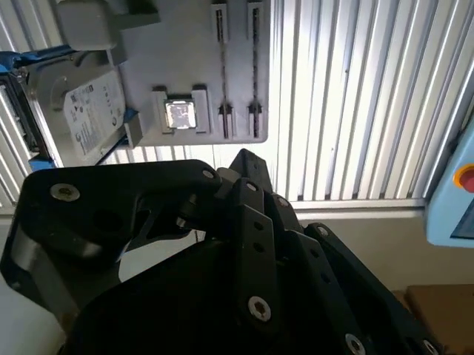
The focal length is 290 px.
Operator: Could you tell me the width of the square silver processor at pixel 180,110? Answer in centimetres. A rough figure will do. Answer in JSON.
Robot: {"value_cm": 3}
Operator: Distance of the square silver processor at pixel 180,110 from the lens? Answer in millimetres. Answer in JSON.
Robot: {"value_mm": 343}
